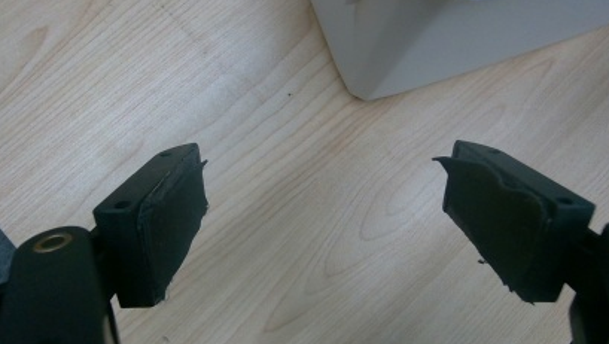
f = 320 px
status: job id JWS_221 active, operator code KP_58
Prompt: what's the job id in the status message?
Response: the job id is JWS_221.

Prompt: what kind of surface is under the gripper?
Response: a light wood-grain surface

Prompt: depth of the point located at (x=435, y=42)
(in cm) Round it.
Response: about 12 cm

Prompt: How far is the spot at pixel (x=536, y=317) from where the picture was taken (cm)? Round it.
Response: about 19 cm

Prompt: What is the distance between the camera and the spot at pixel (x=331, y=122) (cm)? Round it.
Response: about 20 cm

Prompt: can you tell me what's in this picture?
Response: two dark gripper fingers are held open over a pale wood-grain surface, with the corner of a smooth grey object at the top.

